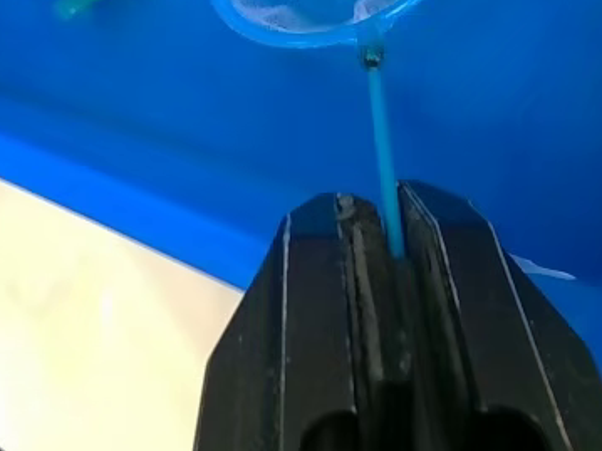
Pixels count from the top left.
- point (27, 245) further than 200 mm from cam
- Yes.
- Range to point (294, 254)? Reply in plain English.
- Estimated at 74 mm.
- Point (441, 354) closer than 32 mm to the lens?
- No.
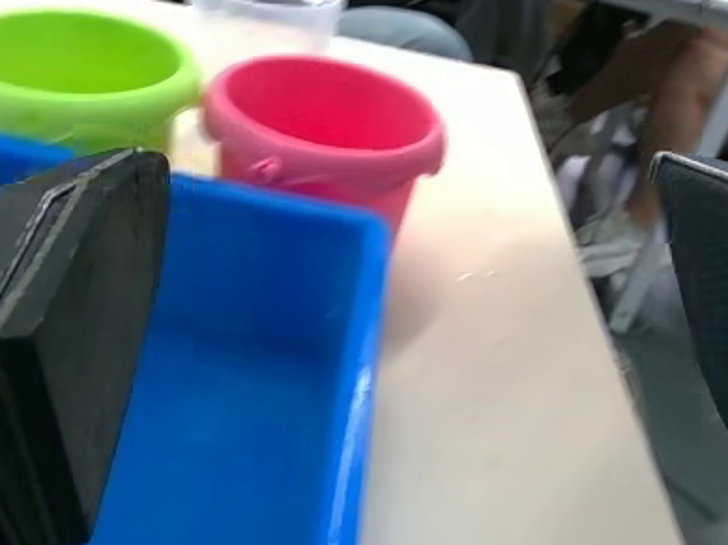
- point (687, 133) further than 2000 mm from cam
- No.
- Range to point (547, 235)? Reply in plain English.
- Estimated at 441 mm.
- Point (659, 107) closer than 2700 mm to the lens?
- Yes.
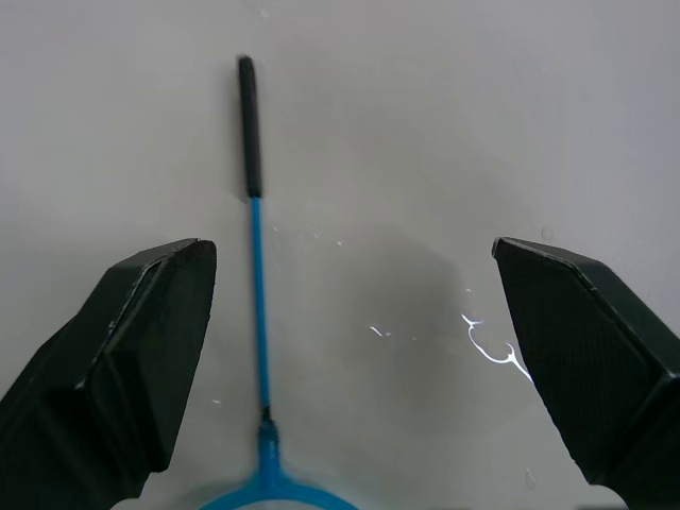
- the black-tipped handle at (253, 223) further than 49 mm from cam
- Yes.
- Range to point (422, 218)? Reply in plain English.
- Estimated at 111 mm.
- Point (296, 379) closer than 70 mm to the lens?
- No.
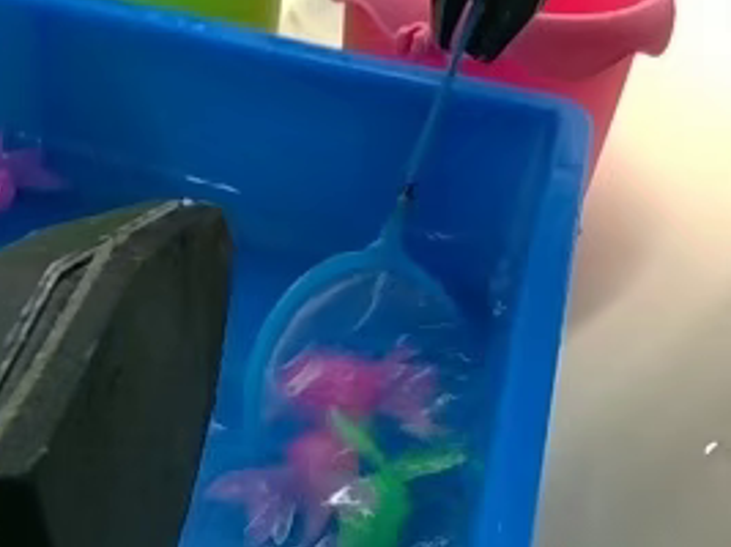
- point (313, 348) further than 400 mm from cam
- No.
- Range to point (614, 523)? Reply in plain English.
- Estimated at 260 mm.
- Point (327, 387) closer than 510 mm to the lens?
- Yes.
